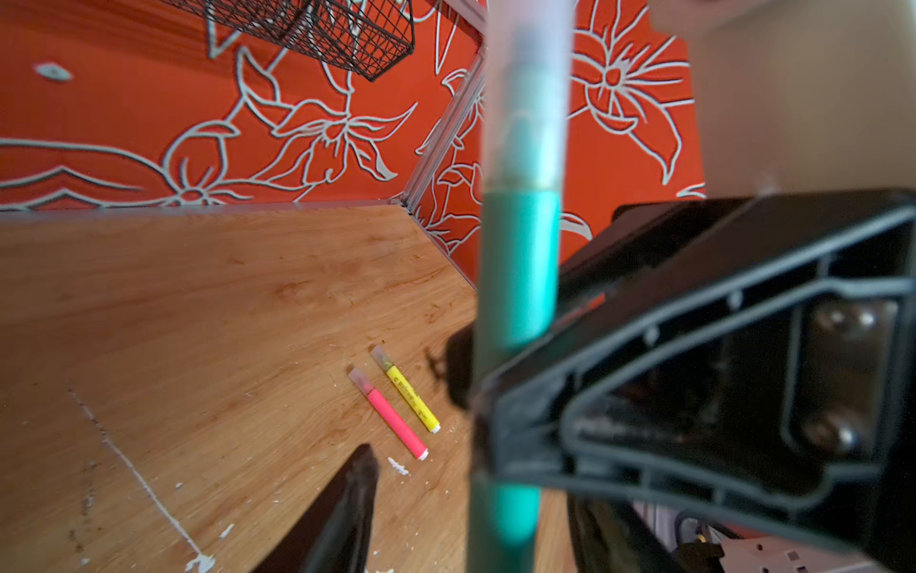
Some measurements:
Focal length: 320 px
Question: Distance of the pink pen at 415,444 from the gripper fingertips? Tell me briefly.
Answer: Roughly 12.9 inches.

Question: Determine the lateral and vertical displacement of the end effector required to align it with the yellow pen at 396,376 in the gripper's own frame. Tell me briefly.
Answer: It's 3.5 inches left and 8.7 inches down.

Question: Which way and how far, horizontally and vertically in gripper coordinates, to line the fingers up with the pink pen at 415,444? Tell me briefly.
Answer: Shift 2.3 inches left and 10.0 inches down.

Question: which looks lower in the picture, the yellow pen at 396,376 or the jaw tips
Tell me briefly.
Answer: In the picture, the jaw tips appear lower than the yellow pen at 396,376.

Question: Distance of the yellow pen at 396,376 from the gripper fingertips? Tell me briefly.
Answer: Roughly 14.2 inches.

